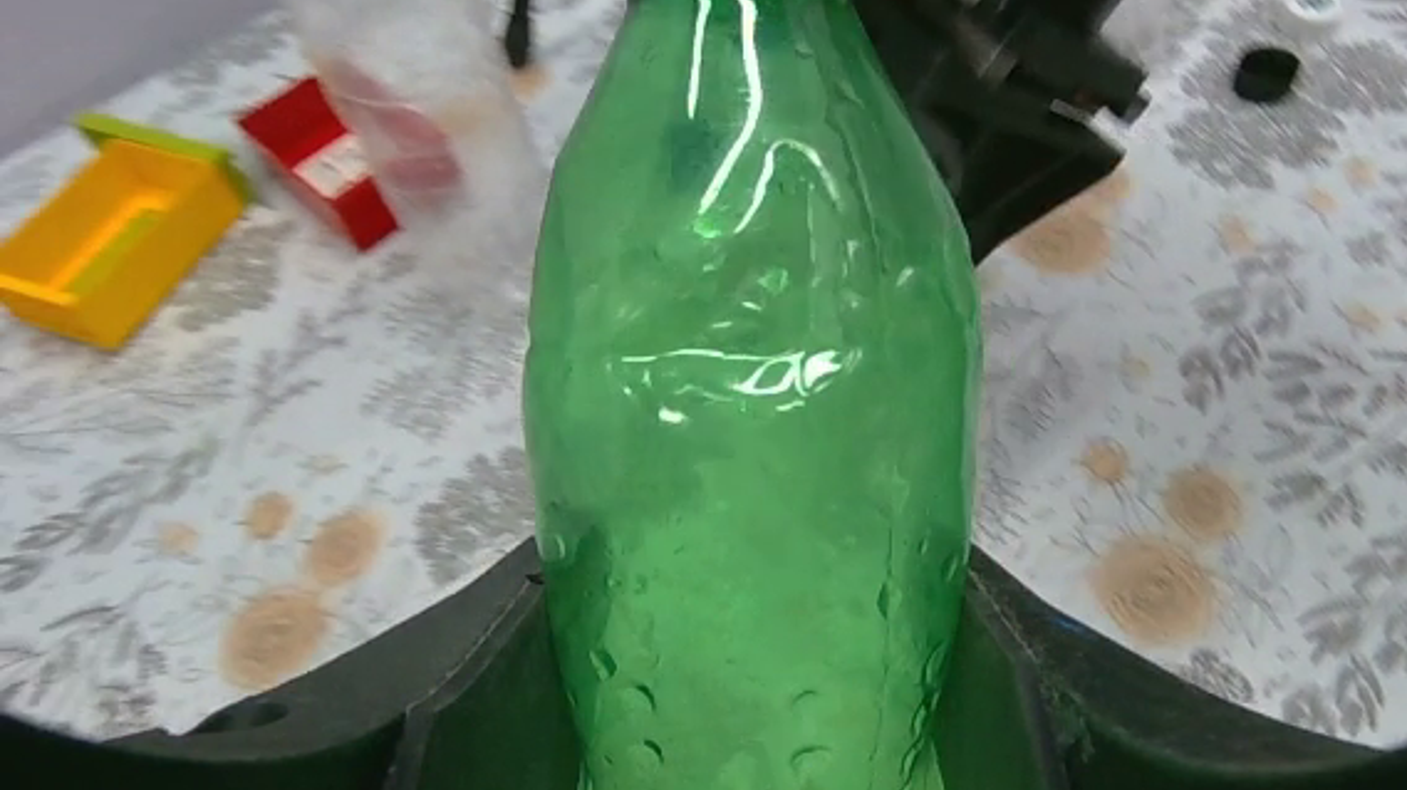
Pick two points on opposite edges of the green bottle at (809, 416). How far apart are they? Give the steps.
Physical size ≈ 5.0 cm
Endpoints: (526, 416), (974, 416)
Apparent size = 974 - 526 = 448 px
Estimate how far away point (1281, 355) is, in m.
0.397
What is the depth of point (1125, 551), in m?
0.357
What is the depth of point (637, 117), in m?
0.100
